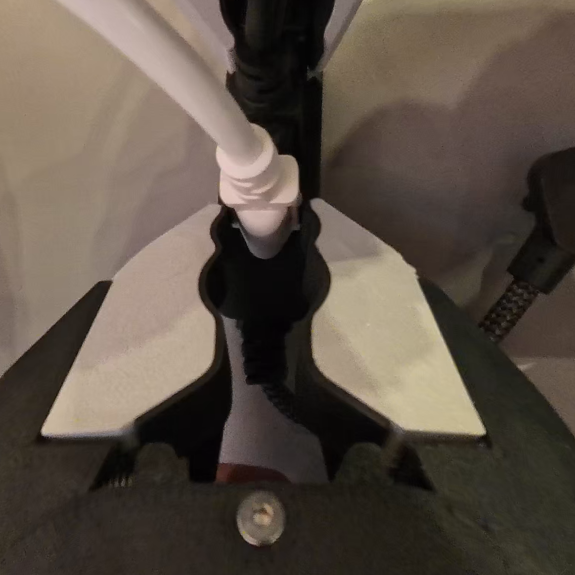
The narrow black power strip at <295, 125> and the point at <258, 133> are 3.5 centimeters apart.
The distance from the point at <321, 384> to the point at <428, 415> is 1.8 centimeters.
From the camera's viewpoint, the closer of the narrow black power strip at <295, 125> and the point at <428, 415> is the point at <428, 415>.
